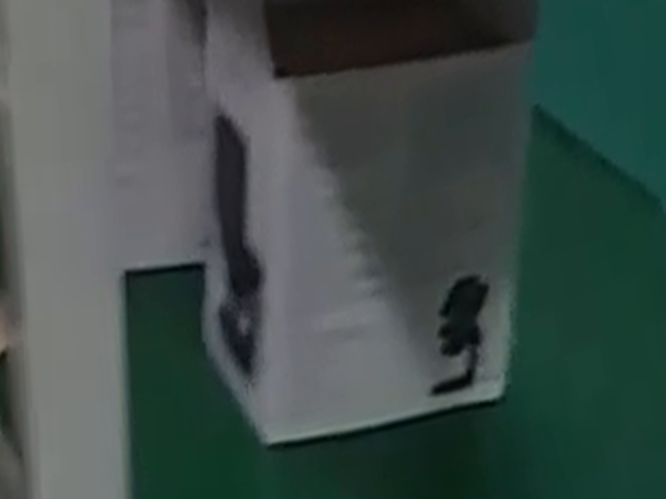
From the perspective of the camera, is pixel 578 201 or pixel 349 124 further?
pixel 578 201

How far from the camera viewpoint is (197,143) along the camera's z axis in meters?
1.06

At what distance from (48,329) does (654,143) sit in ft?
1.21

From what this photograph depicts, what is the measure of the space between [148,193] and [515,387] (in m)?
0.28

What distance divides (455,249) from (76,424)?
8.95 inches

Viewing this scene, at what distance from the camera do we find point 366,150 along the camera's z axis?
901 millimetres

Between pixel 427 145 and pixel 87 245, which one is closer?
pixel 427 145

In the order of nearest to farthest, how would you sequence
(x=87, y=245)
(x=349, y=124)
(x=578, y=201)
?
(x=349, y=124) → (x=578, y=201) → (x=87, y=245)

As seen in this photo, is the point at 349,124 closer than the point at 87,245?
Yes

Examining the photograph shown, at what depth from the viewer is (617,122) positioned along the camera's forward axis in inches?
38.38

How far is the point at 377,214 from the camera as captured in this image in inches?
36.26

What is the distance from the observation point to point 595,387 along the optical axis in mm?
1011

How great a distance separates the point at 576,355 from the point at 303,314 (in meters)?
0.17

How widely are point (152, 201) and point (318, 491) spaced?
0.24 metres

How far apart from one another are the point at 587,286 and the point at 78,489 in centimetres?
31.1

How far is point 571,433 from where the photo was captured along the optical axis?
1.02 m

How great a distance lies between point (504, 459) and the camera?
1.02 m

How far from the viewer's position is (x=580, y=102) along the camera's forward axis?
0.96 m

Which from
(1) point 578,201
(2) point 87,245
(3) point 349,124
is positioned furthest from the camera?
(2) point 87,245

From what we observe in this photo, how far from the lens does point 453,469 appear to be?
3.329 ft

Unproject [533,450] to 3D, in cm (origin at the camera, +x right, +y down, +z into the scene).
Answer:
(11.5, 11.7, 102.3)

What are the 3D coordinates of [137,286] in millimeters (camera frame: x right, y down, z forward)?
(-129, 24, 1127)

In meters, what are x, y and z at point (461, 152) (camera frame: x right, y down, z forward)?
(0.066, -0.051, 0.914)
